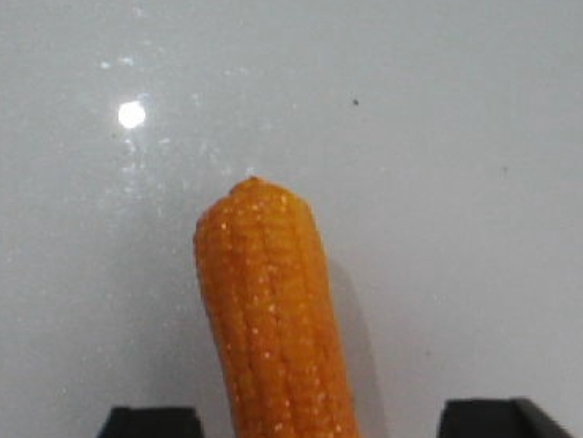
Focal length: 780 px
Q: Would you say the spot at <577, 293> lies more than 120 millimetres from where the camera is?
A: Yes
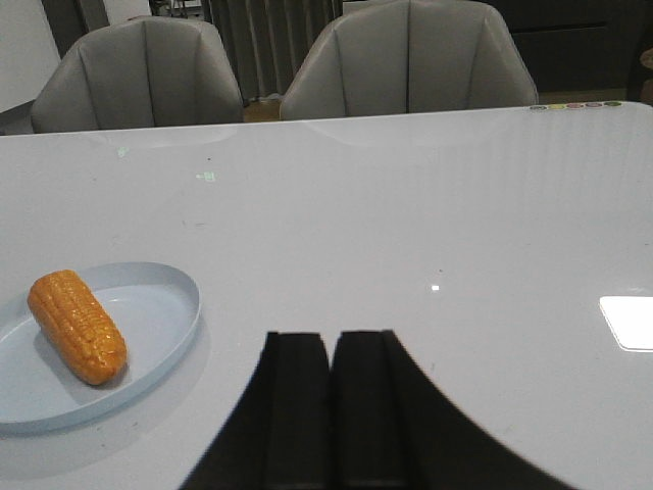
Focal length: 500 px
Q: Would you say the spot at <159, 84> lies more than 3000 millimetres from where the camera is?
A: No
